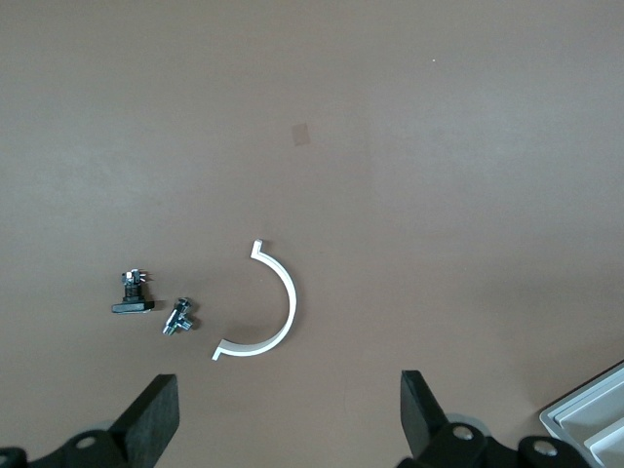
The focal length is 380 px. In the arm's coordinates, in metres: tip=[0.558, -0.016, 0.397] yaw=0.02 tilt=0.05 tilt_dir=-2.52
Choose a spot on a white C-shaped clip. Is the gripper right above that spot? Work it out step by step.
White C-shaped clip: at (230, 348)
Spot straight below the gripper: (318, 248)
Error right in the picture ≈ -0.135 m
Error up in the picture ≈ -0.147 m
Picture right, in the arm's axes = (cos(yaw), sin(yaw)) = (cos(0.02), sin(0.02)) = (1.000, 0.020)
Picture up, in the arm's axes = (-sin(yaw), cos(yaw)) = (-0.020, 1.000)
Move = error right · picture right + error up · picture up = -0.135 · (1.000, 0.020) + (-0.147) · (-0.020, 1.000) = (-0.132, -0.150) m
New position = tip + move = (0.558, -0.016) + (-0.132, -0.150) = (0.426, -0.166) m
Distance to move = √((-0.132)² + (-0.150)²) = 0.200 m
Lined up (within 0.02 m)? 0.200 ≥ 0.02, so no
